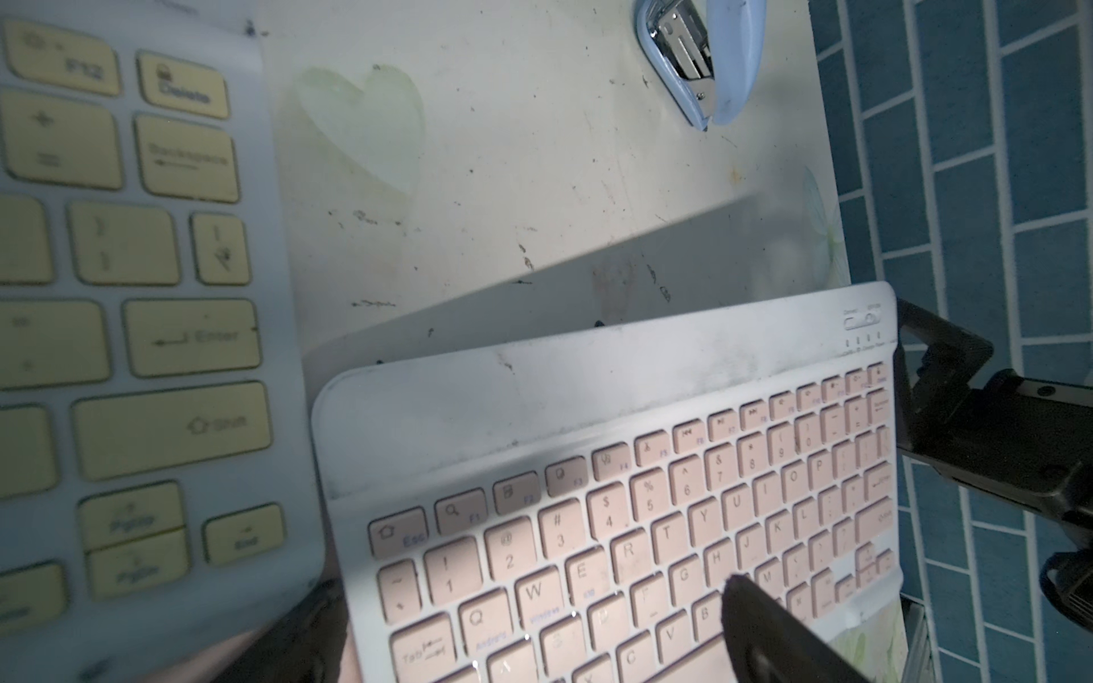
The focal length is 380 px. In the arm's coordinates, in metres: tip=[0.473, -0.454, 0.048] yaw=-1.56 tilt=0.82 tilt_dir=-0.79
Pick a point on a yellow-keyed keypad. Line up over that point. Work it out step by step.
Yellow-keyed keypad: at (147, 332)
Where the gripper would land: (515, 566)
Error right in the picture ≈ -0.075 m
Error up in the picture ≈ 0.055 m
Picture right, in the arm's axes = (cos(yaw), sin(yaw)) = (cos(-1.56), sin(-1.56)) = (0.011, -1.000)
Picture up, in the arm's axes = (-sin(yaw), cos(yaw)) = (1.000, 0.011)
Move = error right × picture right + error up × picture up = -0.075 × (0.011, -1.000) + 0.055 × (1.000, 0.011) = (0.054, 0.076) m
New position = tip + move = (0.473, -0.454) + (0.054, 0.076) = (0.527, -0.378) m
Length of the move = √(0.054² + 0.076²) = 0.093 m
Lined up before moving (within 0.02 m)? 0.093 ≥ 0.02, so no
